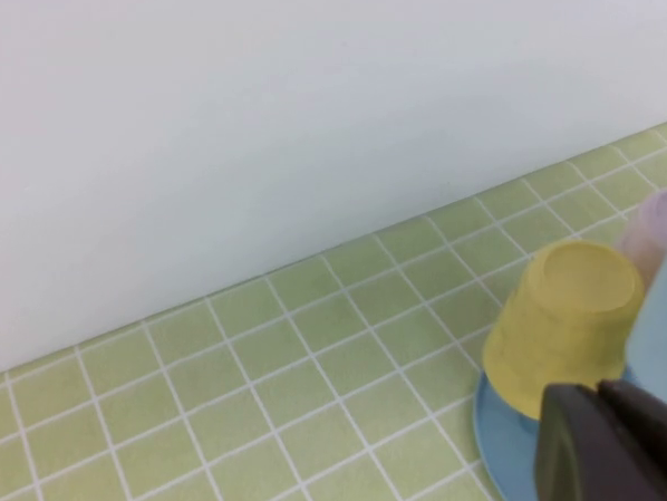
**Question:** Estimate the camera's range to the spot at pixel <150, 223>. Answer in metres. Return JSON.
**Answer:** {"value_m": 0.45}

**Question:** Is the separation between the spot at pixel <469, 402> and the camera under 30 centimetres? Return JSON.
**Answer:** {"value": false}

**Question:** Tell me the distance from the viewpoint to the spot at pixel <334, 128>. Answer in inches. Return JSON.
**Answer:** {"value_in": 18}

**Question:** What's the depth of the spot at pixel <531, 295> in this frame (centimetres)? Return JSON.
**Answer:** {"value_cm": 37}

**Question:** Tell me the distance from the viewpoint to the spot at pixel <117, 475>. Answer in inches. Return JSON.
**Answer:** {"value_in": 18}

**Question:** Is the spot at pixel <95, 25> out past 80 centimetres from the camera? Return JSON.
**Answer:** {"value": false}

